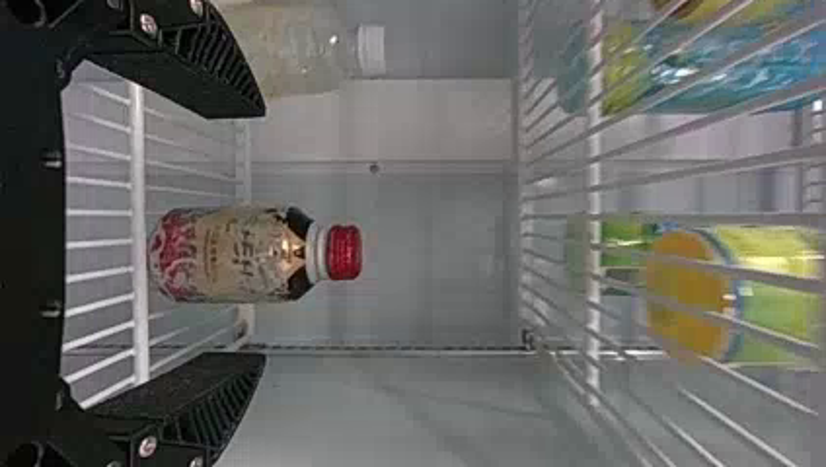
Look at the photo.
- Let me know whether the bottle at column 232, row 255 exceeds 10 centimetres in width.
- Nope
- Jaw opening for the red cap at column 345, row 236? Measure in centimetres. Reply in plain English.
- Roughly 2.2 centimetres.
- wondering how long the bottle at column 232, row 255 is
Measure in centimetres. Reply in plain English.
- I make the bottle at column 232, row 255 about 13.0 centimetres.
